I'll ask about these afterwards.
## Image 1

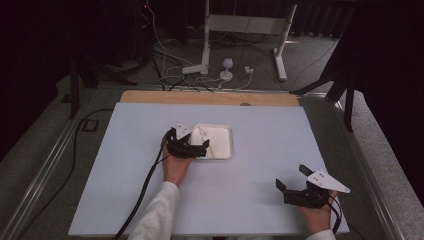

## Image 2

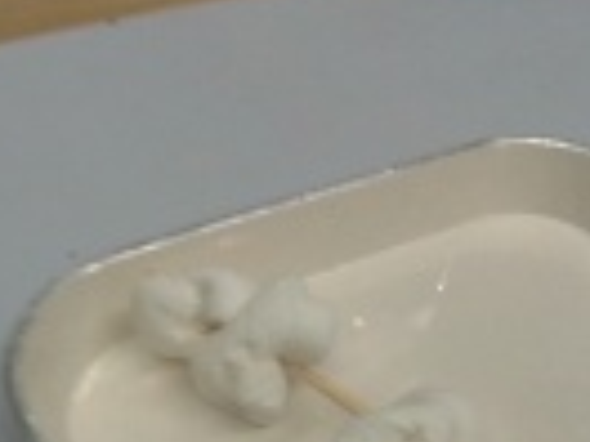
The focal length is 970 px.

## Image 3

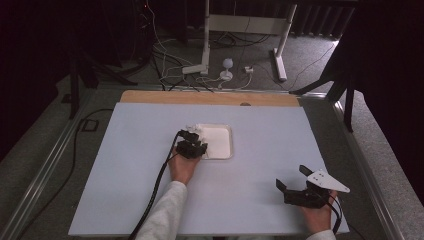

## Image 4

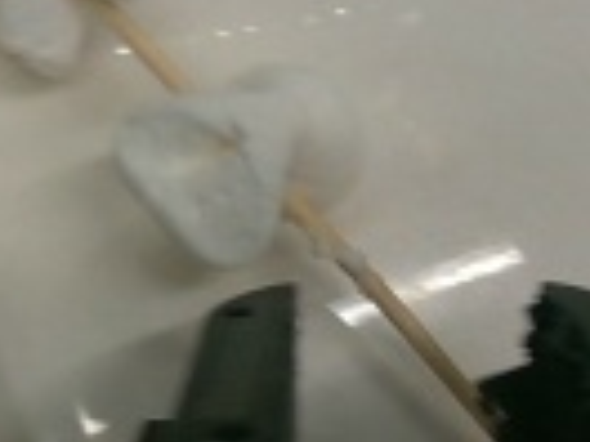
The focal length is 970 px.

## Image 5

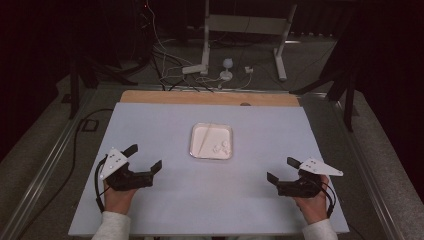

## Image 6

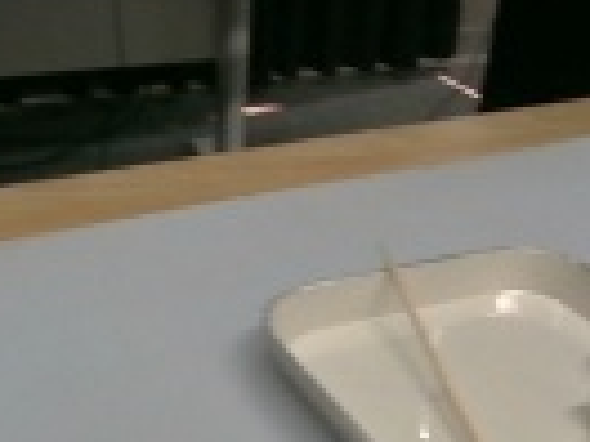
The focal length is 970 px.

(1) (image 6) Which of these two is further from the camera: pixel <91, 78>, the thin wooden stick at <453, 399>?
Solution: Pixel <91, 78>.
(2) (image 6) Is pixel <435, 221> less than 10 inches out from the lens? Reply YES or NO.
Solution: NO.
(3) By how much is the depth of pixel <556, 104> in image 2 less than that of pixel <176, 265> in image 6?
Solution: 5.3 inches.
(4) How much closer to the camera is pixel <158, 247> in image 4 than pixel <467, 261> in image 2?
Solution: 4.0 inches.
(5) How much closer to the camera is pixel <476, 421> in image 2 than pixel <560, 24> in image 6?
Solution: 48.5 inches.
